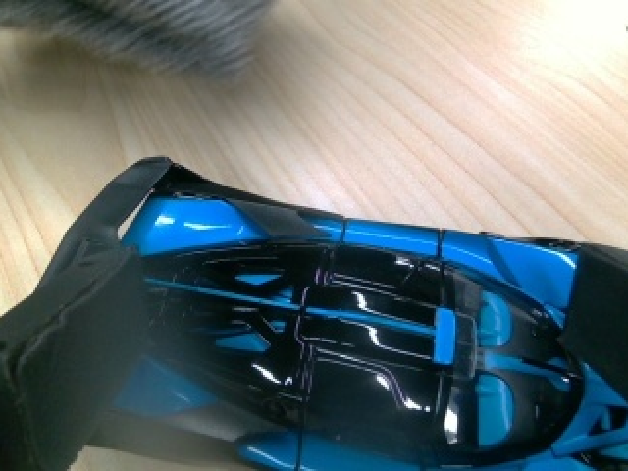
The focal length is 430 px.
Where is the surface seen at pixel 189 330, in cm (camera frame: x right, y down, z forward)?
(-2.7, 2.1, 9.3)

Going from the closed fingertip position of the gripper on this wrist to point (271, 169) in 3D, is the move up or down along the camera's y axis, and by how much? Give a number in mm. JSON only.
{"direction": "up", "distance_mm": 30}

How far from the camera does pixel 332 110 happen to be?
16.3cm

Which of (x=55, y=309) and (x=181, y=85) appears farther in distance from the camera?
(x=181, y=85)

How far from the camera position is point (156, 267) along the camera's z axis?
10.2cm

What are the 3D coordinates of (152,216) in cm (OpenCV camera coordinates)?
(-4.0, -0.5, 10.7)

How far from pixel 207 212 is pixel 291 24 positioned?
12.3 centimetres

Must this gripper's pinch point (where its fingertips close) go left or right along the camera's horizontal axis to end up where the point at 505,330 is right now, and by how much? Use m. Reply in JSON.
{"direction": "right", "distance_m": 0.033}

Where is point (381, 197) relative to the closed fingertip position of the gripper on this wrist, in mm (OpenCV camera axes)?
(13, -19, 31)

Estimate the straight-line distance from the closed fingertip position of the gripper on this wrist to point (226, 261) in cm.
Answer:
3.2

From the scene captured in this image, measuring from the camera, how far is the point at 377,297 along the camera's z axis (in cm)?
9.0

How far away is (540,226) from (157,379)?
119mm

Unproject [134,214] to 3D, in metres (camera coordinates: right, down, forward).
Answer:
(-0.045, -0.005, 0.106)

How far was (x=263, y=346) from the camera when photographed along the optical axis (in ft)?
0.291

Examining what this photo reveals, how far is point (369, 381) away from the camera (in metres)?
0.084

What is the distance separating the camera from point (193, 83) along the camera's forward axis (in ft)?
0.575

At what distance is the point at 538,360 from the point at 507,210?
59 millimetres

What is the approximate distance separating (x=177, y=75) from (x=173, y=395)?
0.452ft

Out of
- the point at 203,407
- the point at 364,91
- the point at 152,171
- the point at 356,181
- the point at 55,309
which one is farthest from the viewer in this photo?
the point at 364,91

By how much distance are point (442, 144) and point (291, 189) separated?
57 millimetres

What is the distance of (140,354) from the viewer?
8.5cm

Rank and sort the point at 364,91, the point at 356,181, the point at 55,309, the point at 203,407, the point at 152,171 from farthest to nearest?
the point at 364,91 → the point at 356,181 → the point at 152,171 → the point at 203,407 → the point at 55,309

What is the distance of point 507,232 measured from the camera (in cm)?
13.5

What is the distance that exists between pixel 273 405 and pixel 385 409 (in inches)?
0.87

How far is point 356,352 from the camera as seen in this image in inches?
3.35

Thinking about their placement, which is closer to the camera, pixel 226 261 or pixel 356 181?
pixel 226 261
